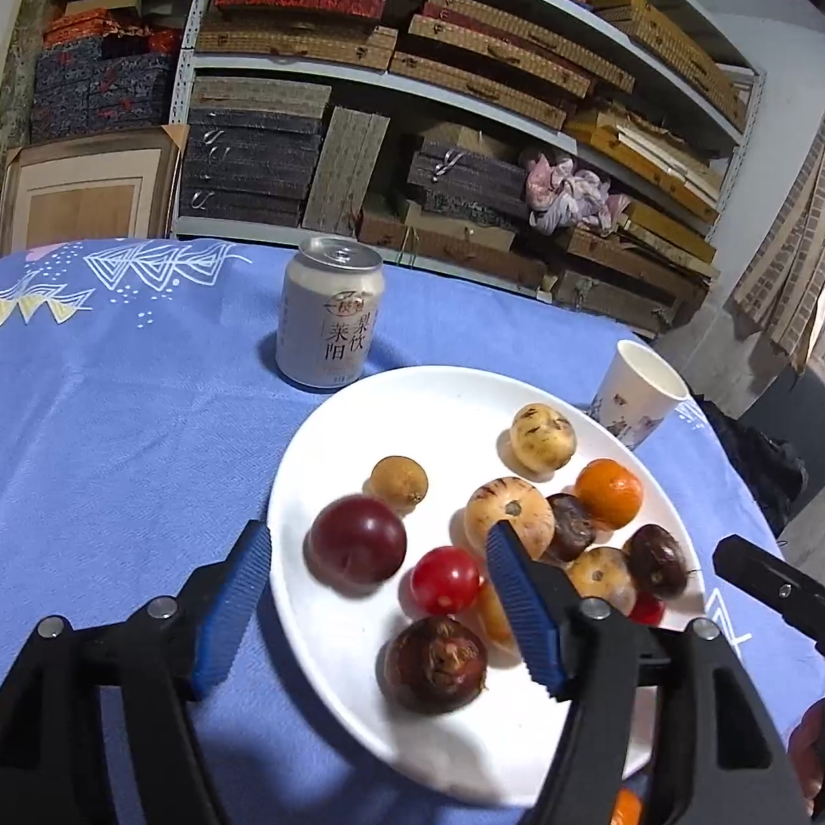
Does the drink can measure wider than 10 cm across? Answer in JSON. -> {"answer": false}
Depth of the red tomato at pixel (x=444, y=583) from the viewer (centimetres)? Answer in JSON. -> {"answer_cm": 15.4}
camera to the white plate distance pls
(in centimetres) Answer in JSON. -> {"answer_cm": 25.5}
